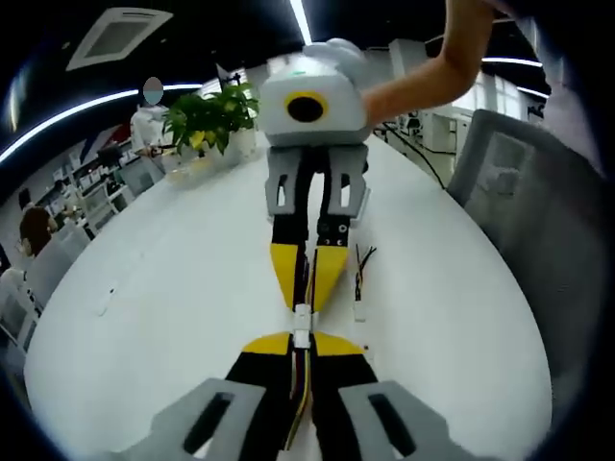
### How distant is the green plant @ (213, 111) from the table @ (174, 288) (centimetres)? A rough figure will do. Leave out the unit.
56

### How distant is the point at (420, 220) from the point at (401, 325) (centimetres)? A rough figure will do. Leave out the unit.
16

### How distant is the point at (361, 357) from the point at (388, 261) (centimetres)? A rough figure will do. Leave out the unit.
14

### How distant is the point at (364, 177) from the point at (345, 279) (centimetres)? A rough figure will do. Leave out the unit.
26

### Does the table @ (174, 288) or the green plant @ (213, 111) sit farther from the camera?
green plant

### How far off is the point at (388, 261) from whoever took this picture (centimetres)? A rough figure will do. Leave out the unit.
20

